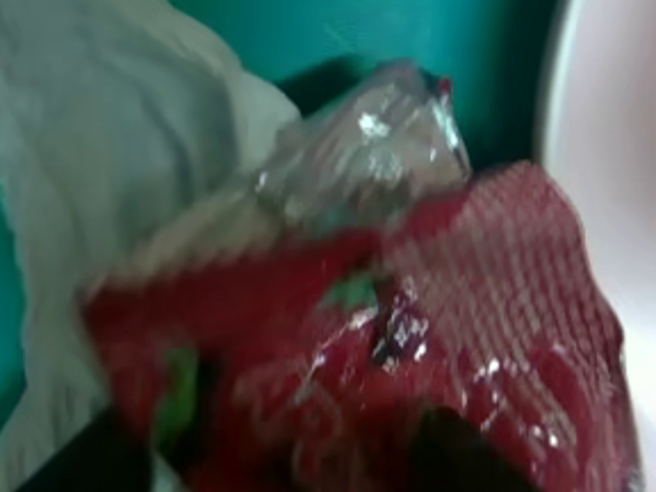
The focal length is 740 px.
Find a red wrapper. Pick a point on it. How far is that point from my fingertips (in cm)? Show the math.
Where the fingertips would meet: pixel (279, 440), depth ≈ 9.5 cm
Red wrapper: pixel (288, 349), depth ≈ 8.1 cm
Ahead = object depth − fingertip depth = 8.1 − 9.5 = -1.4 cm
Right of the fingertips ≈ 0.1 cm
Down from the fingertips ≈ -1.5 cm
Distance = √(ahead² + right² + down²) = √((-1.4)² + 0.1² + (-1.5)²) = 2.1 cm
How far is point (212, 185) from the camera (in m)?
0.092
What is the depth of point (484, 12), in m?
0.121
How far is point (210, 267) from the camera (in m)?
0.084
